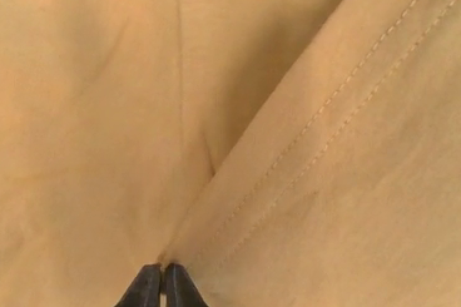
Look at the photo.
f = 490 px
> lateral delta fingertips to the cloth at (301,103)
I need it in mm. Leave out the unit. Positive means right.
40
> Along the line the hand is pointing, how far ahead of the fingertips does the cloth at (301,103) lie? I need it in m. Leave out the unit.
0.035
